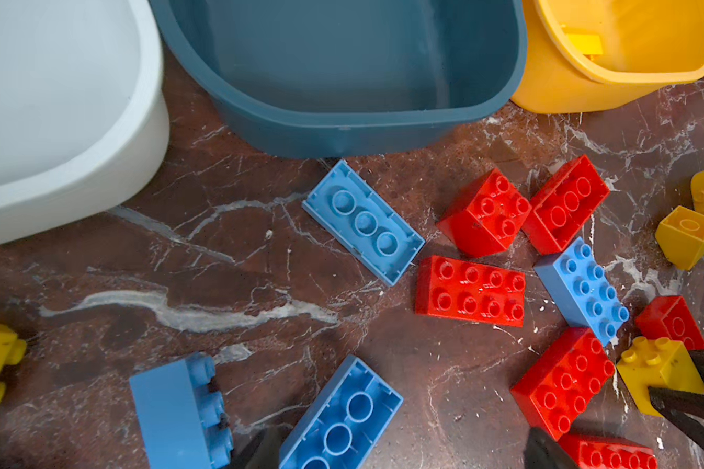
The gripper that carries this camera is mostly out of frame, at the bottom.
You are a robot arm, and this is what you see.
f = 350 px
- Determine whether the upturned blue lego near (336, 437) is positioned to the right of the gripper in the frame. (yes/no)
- No
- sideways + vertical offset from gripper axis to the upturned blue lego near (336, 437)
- Left 29 mm / down 62 mm
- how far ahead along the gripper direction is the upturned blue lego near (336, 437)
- 51 mm
